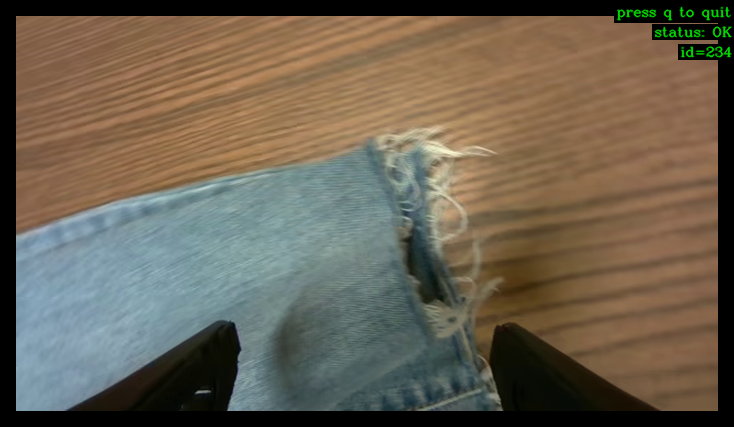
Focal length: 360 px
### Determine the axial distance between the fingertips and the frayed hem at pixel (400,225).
About 6.4 cm along the axis.

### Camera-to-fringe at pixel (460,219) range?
That's 14.7 cm.

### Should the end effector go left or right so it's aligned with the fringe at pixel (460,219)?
Right!

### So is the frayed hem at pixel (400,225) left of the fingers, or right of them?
Confirmed: right.

